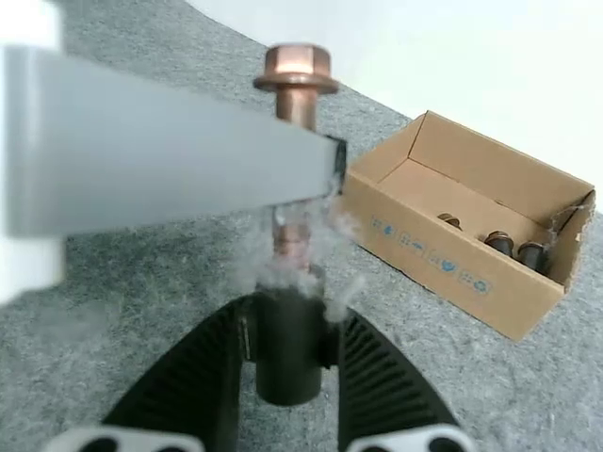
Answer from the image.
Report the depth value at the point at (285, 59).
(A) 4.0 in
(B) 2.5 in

(A)

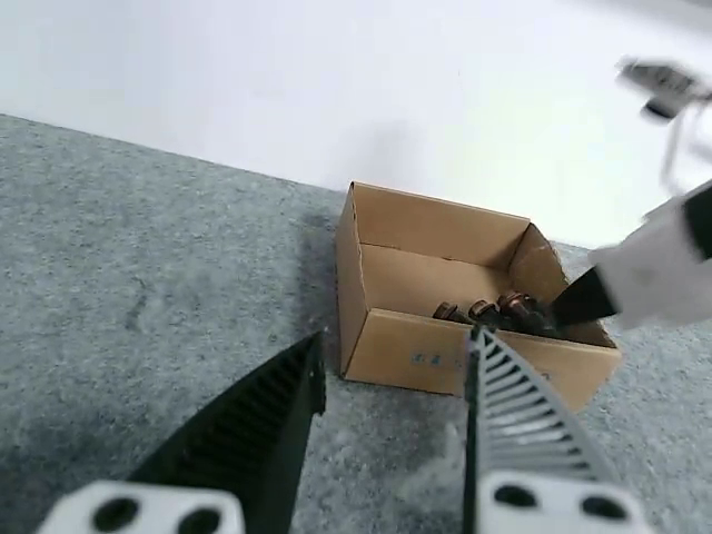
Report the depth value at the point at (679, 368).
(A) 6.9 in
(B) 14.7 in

(B)

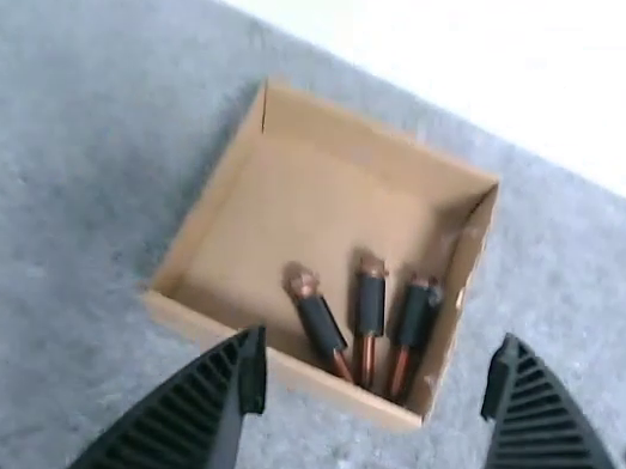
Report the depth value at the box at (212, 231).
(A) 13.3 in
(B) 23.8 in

(A)

